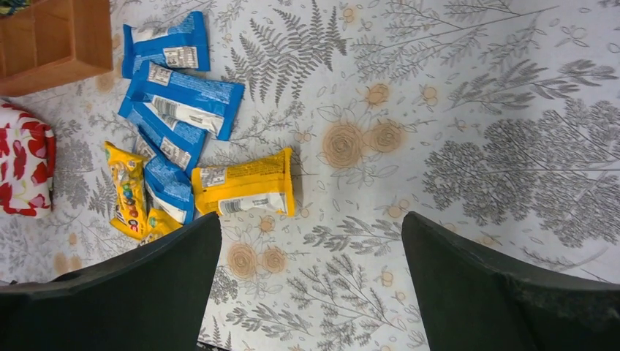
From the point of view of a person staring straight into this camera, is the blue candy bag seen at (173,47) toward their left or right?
Right.
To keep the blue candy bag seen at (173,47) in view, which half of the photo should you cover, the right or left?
Right.
